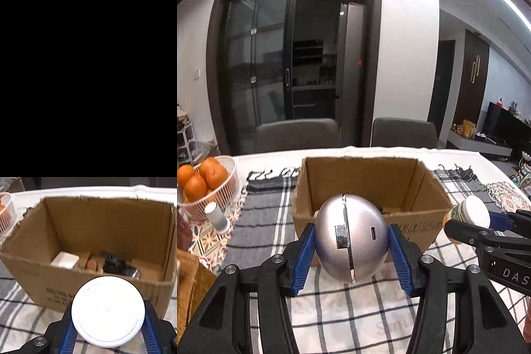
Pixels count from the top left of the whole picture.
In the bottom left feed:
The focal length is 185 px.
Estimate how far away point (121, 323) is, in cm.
8.9
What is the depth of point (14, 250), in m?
0.257
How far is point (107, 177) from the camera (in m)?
0.640
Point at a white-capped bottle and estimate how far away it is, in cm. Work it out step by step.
Position in the image: (108, 311)
Endpoints: (81, 336), (134, 287)
Size in pixels = √((134 - 81)² + (336 - 287)²) = 72 px
Real size ≈ 3.8 cm
Distance from the camera = focal length × real size / size in pixels = 185 × 3.8 / 72 = 9.8 cm
